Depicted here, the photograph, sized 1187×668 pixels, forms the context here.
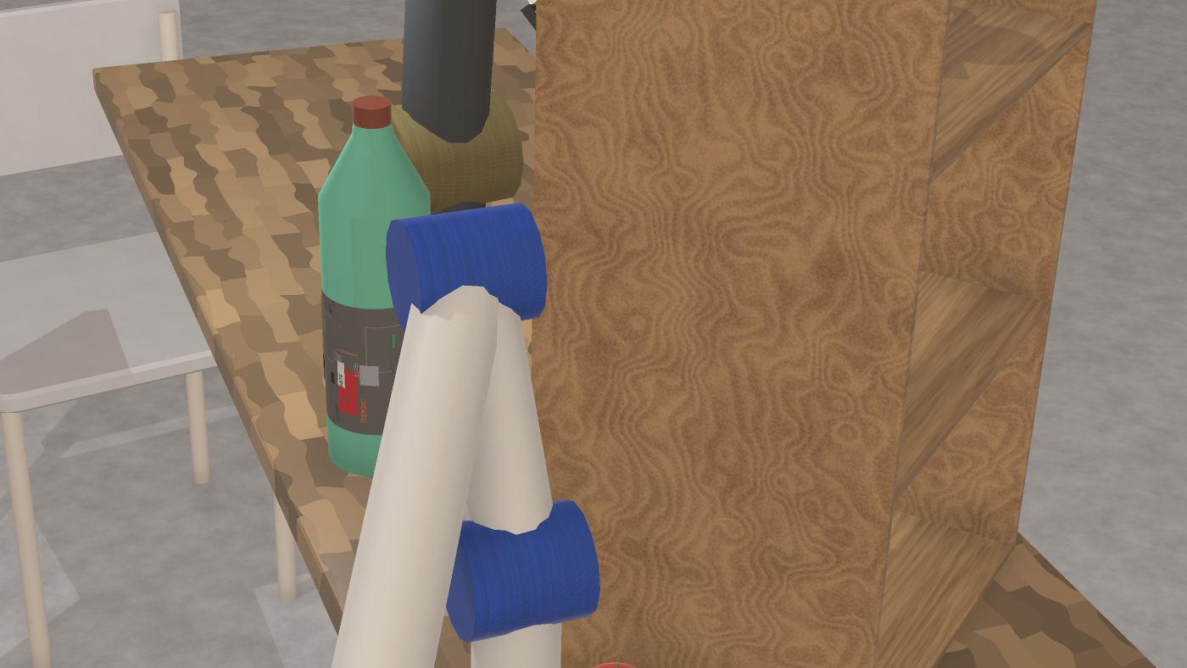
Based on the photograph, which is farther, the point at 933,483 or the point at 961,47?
the point at 933,483

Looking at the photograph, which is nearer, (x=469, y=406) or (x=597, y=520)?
(x=469, y=406)

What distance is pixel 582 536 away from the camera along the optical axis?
3.814ft

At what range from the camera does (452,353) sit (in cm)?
113.1

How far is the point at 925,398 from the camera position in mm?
1331

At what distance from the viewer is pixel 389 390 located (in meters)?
1.602

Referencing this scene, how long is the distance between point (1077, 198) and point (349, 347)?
319.4 centimetres

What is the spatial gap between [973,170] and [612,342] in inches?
13.50

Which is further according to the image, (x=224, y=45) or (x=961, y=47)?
(x=224, y=45)

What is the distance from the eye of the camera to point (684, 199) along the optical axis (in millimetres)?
1201

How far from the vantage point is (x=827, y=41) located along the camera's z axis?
111.3cm

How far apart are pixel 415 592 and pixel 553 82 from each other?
33.4 cm

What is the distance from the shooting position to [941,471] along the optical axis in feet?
5.144

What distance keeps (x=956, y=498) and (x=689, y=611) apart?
13.07 inches

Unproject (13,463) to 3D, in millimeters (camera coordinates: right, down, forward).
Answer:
(-788, 176, 2709)

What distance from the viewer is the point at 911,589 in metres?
1.506

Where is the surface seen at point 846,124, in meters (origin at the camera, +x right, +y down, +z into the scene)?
(0.143, -0.119, 1.128)

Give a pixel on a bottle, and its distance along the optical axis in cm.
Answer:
(360, 281), 155.5 cm
